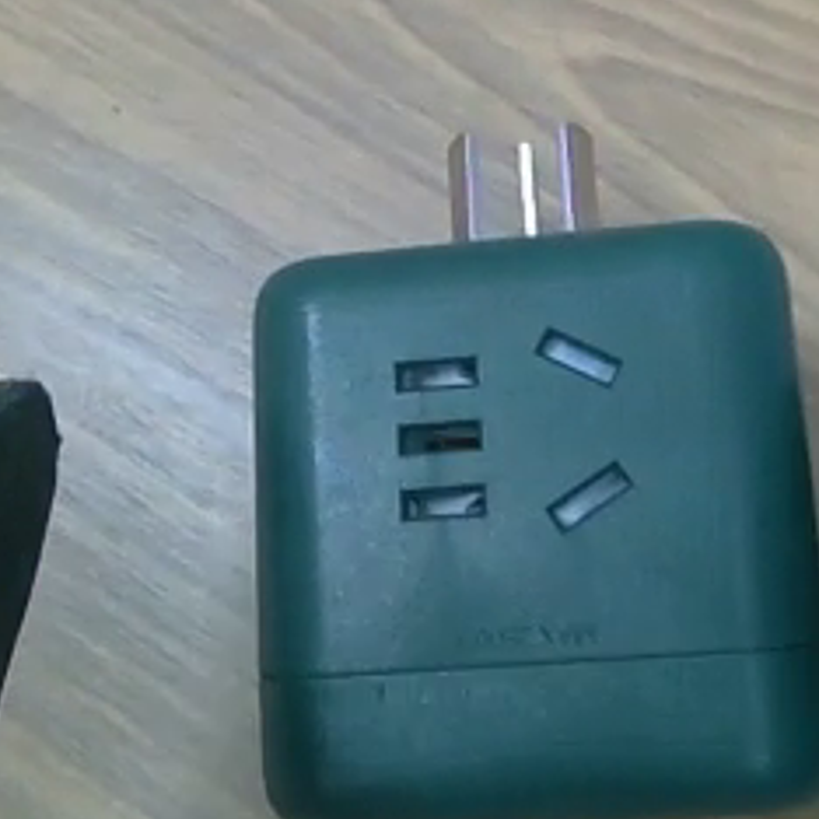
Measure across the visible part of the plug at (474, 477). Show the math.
Physical size ≈ 5.4 cm
Edges: (257, 484), (807, 468)
Apparent size = √((807 − 257)² + (484 − 468)²) = 550 px
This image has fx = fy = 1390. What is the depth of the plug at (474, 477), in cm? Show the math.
Distance from the camera = focal length × physical size / apparent size = 1390 × 5.4 / 550 = 13.6 cm
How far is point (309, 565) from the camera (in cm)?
13.3
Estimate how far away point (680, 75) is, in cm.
20.1
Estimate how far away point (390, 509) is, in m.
0.13
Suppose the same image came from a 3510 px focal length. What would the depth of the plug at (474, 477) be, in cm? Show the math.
Distance from the camera = focal length × physical size / apparent size = 3510 × 5.4 / 550 = 34.5 cm
